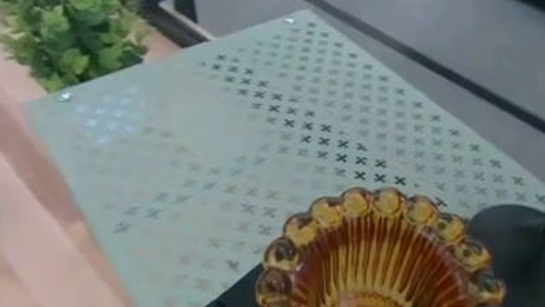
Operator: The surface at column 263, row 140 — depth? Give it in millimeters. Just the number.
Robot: 267
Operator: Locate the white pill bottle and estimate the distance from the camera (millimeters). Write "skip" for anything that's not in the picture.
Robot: skip
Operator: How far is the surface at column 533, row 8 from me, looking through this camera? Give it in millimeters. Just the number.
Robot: 2333
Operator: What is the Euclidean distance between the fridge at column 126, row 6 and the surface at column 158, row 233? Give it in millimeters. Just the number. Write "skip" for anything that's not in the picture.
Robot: skip
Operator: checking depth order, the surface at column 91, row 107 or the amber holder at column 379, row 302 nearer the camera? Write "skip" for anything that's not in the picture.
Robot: amber holder at column 379, row 302
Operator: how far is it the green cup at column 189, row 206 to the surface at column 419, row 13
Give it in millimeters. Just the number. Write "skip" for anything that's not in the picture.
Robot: skip
